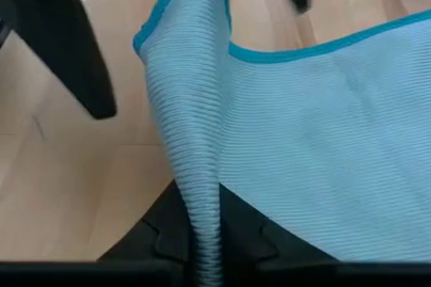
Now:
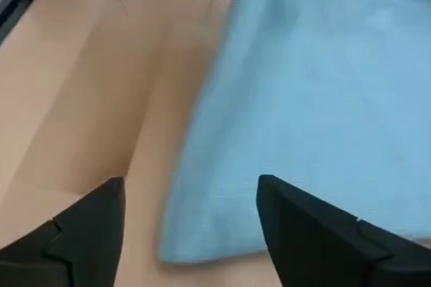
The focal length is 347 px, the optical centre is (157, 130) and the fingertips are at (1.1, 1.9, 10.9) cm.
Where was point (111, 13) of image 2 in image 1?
[33, 141]
